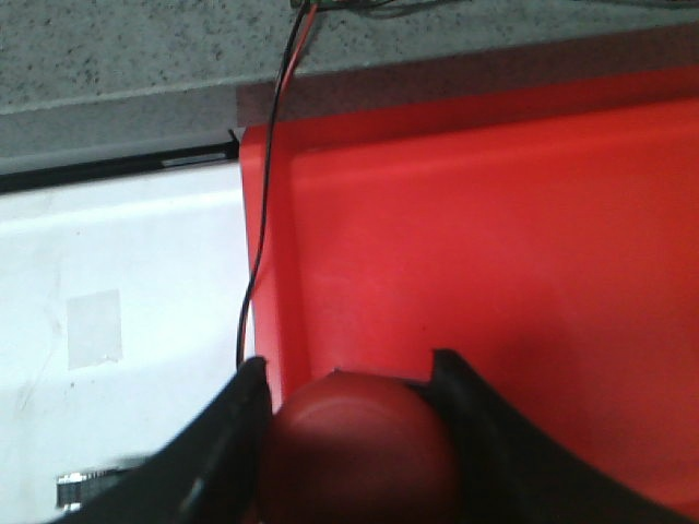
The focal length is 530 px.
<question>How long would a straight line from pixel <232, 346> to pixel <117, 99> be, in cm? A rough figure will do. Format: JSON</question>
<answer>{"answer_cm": 14}</answer>
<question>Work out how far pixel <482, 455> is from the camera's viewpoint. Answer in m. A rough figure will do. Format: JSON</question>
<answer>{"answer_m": 0.08}</answer>
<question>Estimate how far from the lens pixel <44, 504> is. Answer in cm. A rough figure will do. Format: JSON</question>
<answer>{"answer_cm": 28}</answer>
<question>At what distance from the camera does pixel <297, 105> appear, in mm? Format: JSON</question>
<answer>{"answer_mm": 257}</answer>
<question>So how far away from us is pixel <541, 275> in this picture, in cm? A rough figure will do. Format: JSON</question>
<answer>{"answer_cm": 30}</answer>
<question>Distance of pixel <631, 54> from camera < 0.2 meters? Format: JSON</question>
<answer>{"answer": false}</answer>
